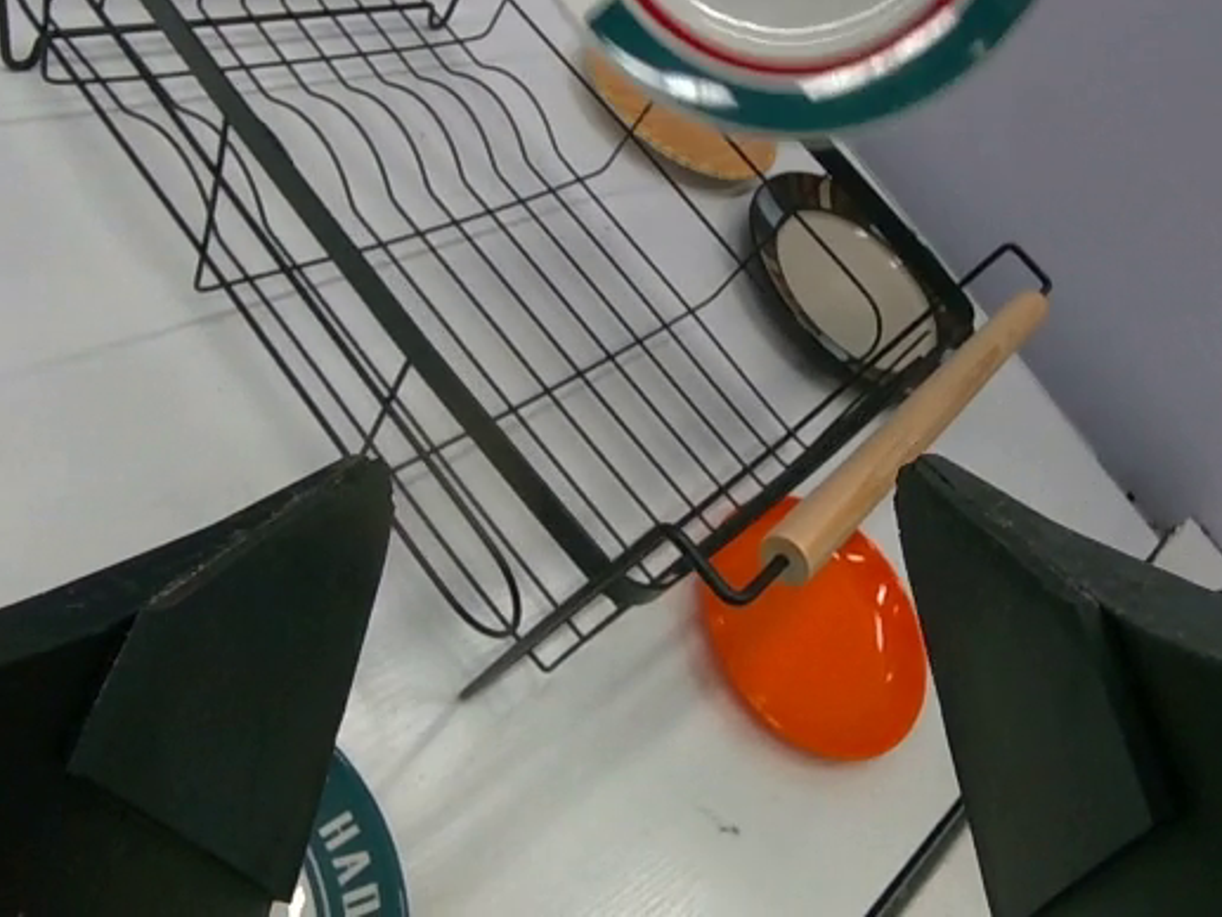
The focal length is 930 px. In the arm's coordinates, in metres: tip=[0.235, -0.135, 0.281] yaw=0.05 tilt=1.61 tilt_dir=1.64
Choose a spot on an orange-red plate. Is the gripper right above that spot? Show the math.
Orange-red plate: pixel (821, 658)
Going straight down, the gripper lands at: (284, 856)
Error right in the picture ≈ 0.254 m
Error up in the picture ≈ 0.128 m
Picture right, in the arm's axes = (cos(yaw), sin(yaw)) = (cos(0.05), sin(0.05)) = (0.999, 0.050)
Picture up, in the arm's axes = (-sin(yaw), cos(yaw)) = (-0.050, 0.999)
Move = error right × picture right + error up × picture up = 0.254 × (0.999, 0.050) + 0.128 × (-0.050, 0.999) = (0.247, 0.141) m
New position = tip + move = (0.235, -0.135) + (0.247, 0.141) = (0.482, 0.006) m
Distance to move = √(0.247² + 0.141²) = 0.284 m
Lined up (within 0.02 m)? 0.284 ≥ 0.02, so no
